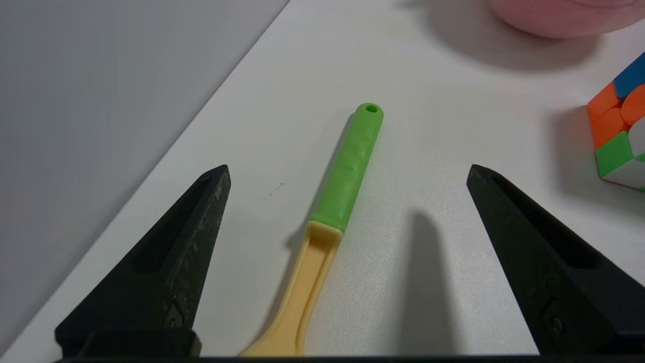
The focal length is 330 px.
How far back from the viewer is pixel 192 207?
3.64 inches

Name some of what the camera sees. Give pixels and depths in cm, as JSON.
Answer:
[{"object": "toy pasta spoon", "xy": [334, 201], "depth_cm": 13.1}]

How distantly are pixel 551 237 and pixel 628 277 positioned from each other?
0.054 feet

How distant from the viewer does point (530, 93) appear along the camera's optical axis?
7.43 inches

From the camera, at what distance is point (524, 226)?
3.40 inches

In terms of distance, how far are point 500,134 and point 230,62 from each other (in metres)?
0.151

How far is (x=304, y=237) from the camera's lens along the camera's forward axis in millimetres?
129

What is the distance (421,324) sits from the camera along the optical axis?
11.9 cm

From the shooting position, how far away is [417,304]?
4.82 inches

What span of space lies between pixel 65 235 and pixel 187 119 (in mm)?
71

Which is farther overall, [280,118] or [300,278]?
[280,118]

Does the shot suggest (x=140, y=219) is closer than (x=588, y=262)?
No

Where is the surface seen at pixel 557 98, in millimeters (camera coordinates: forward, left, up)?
(188, -139, 47)

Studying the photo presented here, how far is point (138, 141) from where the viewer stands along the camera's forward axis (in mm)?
141

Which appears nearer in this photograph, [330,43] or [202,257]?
[202,257]

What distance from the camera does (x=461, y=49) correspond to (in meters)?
0.204

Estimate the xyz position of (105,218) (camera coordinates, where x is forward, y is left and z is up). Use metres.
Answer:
(0.135, 0.090, -0.016)

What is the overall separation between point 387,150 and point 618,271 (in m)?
0.099
